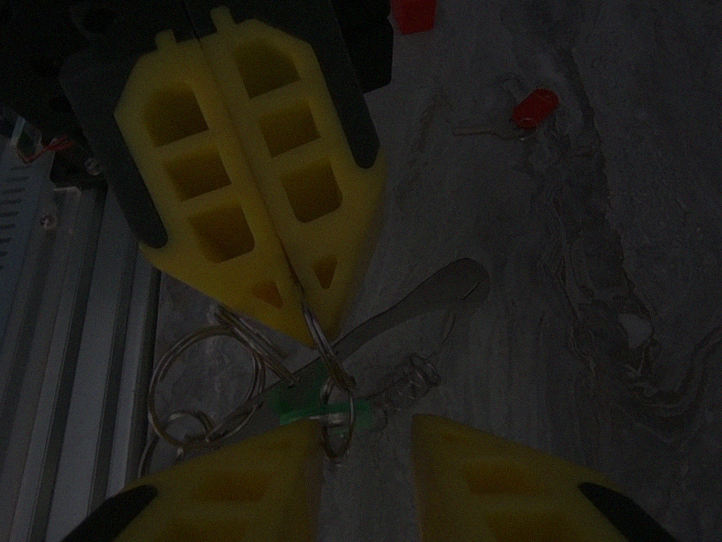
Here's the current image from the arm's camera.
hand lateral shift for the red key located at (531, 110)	right 129 millimetres
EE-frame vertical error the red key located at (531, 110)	up 41 millimetres
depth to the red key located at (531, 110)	335 millimetres
